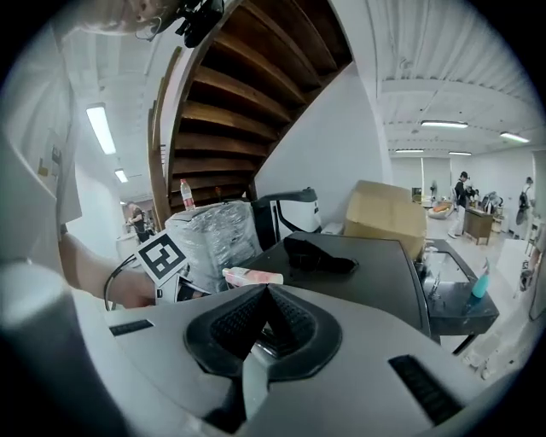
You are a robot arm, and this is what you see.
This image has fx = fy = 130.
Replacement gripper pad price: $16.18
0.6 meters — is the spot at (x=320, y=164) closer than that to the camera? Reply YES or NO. NO
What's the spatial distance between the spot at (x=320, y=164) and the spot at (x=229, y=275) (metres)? Around 1.44 meters, point to point.
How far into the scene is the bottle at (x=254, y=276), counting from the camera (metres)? Looks like 0.35 meters.
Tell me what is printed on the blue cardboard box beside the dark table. The cardboard box is brown, not blue, and no print on it can be made out.
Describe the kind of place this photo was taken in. A white-walled workshop or lab
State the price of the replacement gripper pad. The replacement gripper pad costs $16.18.
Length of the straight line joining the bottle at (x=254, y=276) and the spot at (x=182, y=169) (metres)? ~1.26 meters
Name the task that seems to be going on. Handling items on a table with a gripper
